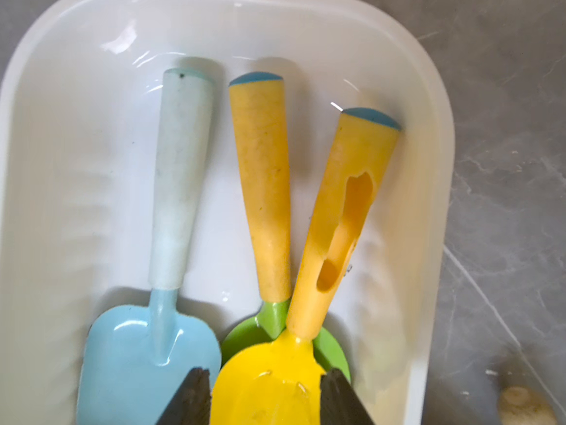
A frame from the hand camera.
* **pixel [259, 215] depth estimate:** 15.8 centimetres
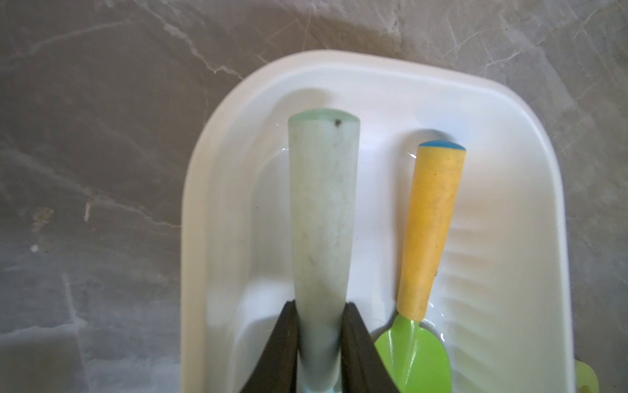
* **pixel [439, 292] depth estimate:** 15.5 centimetres
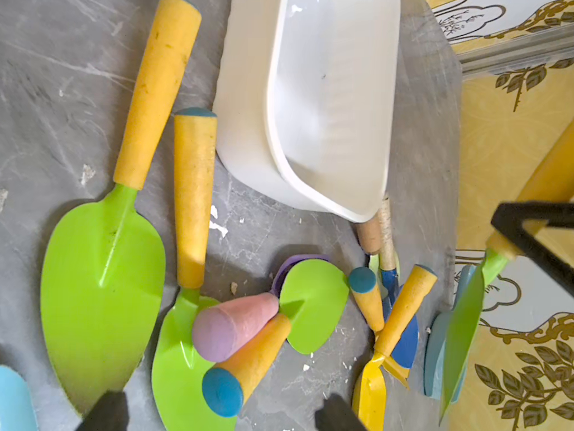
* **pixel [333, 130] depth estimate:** 37.3 centimetres
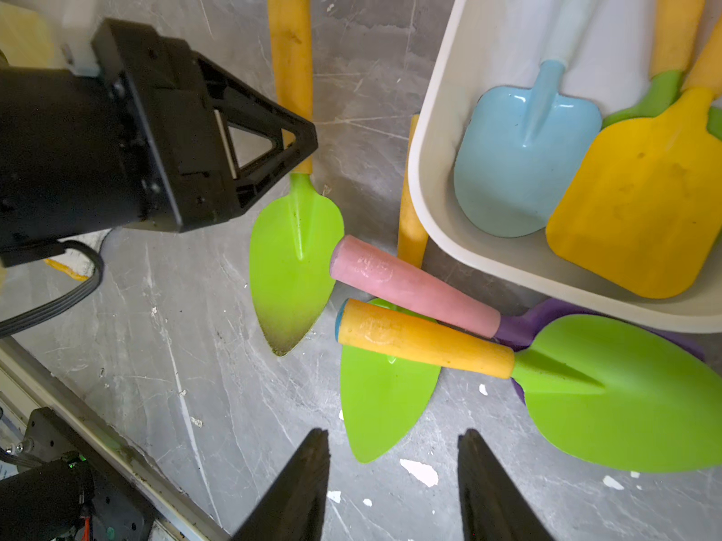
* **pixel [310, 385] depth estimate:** 24.0 centimetres
